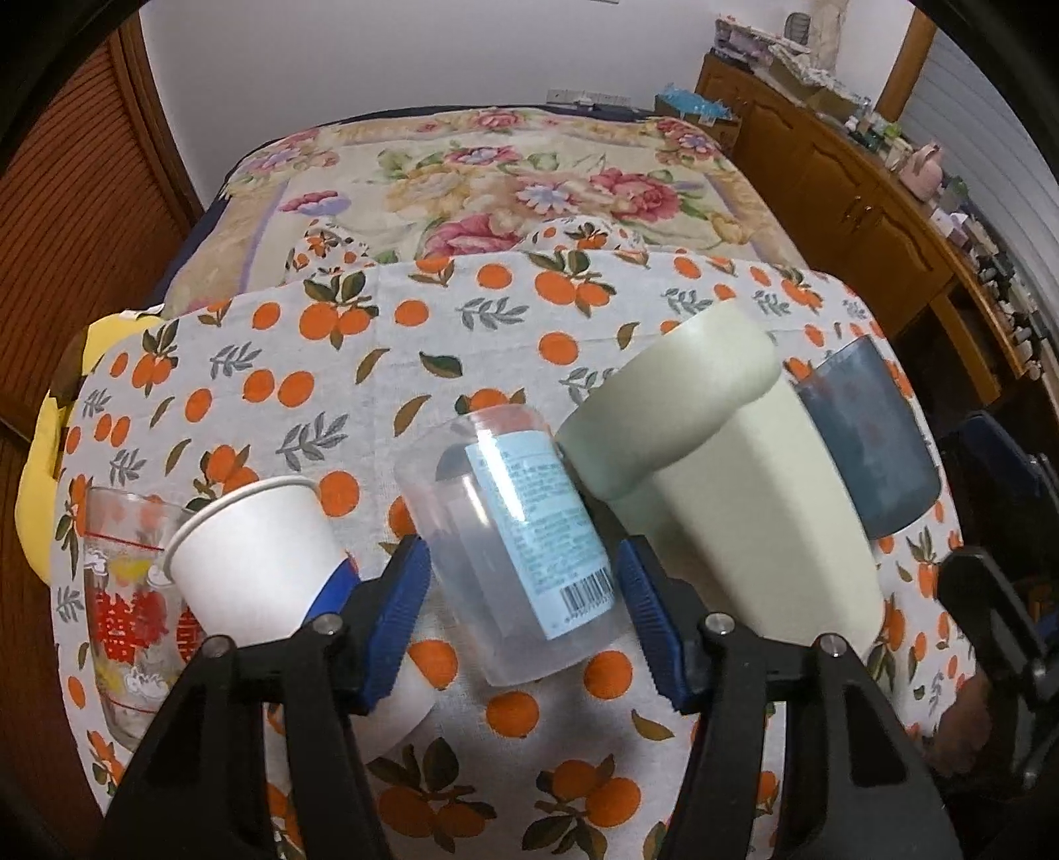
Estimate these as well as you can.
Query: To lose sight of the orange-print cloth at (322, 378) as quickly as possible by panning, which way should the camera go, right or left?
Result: Right.
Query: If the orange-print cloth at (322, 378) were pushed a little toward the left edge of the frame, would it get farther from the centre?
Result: Yes.
